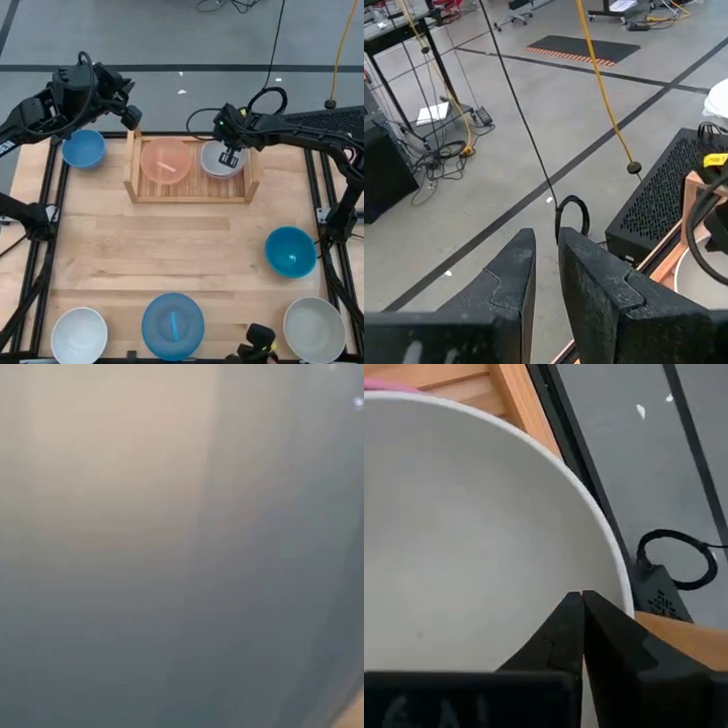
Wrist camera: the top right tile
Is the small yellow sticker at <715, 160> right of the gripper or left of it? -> The answer is right.
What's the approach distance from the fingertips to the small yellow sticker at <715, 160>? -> Roughly 0.281 metres.
